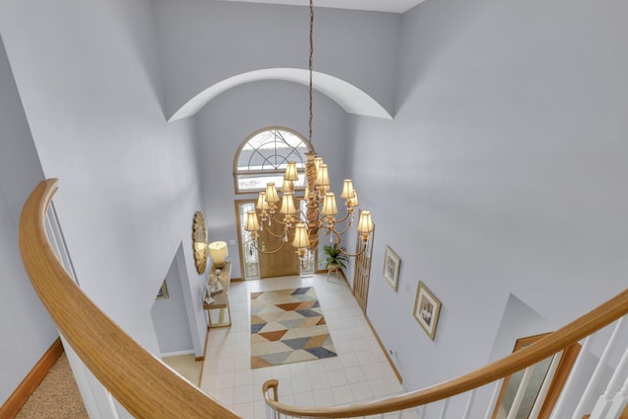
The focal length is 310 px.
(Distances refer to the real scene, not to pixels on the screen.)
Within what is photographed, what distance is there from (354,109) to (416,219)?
2906 mm

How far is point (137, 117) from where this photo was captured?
9.80 ft

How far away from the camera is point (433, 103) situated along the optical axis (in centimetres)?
368

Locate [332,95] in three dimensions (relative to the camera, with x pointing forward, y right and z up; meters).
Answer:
(6.21, 0.38, 2.31)

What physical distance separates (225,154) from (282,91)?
180 centimetres

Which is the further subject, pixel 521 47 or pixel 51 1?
pixel 521 47

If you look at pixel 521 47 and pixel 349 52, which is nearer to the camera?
pixel 521 47

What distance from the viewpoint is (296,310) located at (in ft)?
21.6

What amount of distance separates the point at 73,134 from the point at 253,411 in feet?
13.9

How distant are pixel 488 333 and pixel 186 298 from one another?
408cm

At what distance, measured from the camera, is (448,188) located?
349cm

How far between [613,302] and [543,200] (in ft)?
5.46

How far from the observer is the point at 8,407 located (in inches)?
54.3

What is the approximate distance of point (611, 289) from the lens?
1924mm

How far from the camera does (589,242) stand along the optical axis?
2.04 meters

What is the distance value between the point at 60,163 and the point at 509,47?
3.38m

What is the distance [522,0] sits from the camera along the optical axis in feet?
8.02

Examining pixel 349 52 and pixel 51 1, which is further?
pixel 349 52

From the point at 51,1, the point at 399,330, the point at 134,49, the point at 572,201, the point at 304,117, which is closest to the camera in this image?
the point at 51,1

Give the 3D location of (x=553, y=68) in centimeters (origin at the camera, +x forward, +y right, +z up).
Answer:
(222, 173, 102)

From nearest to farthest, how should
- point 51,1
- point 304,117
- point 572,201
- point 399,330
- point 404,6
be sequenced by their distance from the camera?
point 51,1 → point 572,201 → point 404,6 → point 399,330 → point 304,117

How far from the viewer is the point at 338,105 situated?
678cm

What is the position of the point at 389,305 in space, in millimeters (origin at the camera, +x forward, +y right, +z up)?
(5179, 1271, -1628)
